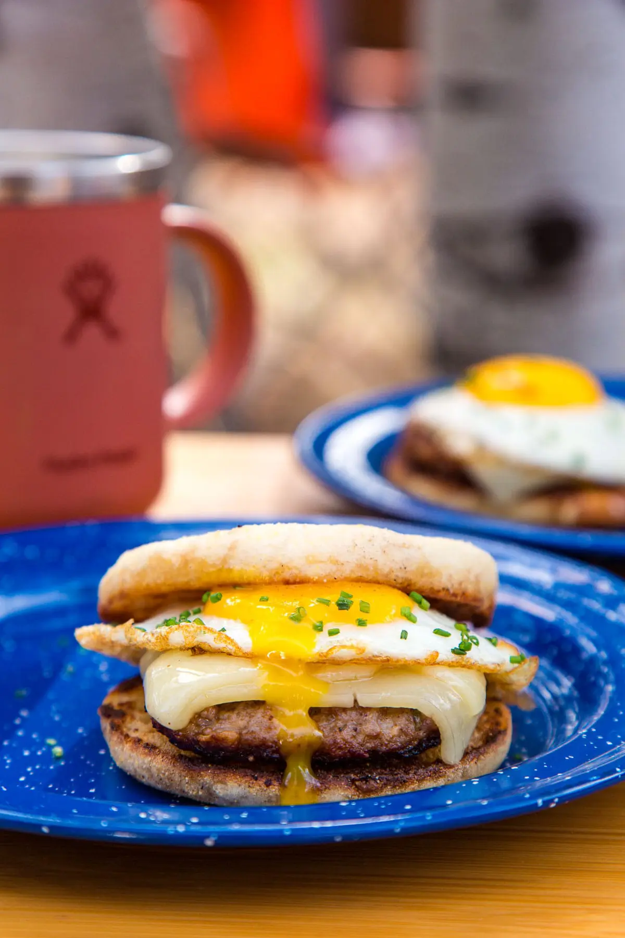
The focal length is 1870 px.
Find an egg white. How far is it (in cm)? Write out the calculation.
Location: (336, 645)
Edge pixels: (125, 631), (513, 648)
Apparent size = sqrt((513 - 125)^2 + (648 - 631)^2) = 388 px
Actual size ≈ 9.1 cm
Depth = focal length * actual size / apparent size = 1870 * 9.1 / 388 = 43.9 cm
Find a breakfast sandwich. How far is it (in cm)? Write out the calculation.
Location: (304, 663)
Edge pixels: (76, 637), (537, 663)
Apparent size = sqrt((537 - 76)^2 + (663 - 637)^2) = 462 px
Actual size ≈ 10.9 cm
Depth = focal length * actual size / apparent size = 1870 * 10.9 / 462 = 44.1 cm
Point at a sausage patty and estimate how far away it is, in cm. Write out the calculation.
Location: (332, 723)
Edge pixels: (160, 731), (438, 735)
Apparent size = sqrt((438 - 160)^2 + (735 - 731)^2) = 278 px
Actual size ≈ 6.5 cm
Depth = focal length * actual size / apparent size = 1870 * 6.5 / 278 = 43.7 cm
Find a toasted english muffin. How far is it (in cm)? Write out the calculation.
Location: (301, 563)
Edge pixels: (107, 571), (495, 566)
Apparent size = sqrt((495 - 107)^2 + (571 - 566)^2) = 388 px
Actual size ≈ 9.3 cm
Depth = focal length * actual size / apparent size = 1870 * 9.3 / 388 = 44.8 cm
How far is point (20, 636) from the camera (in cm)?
52.7
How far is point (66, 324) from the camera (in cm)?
58.1
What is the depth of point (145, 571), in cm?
45.4
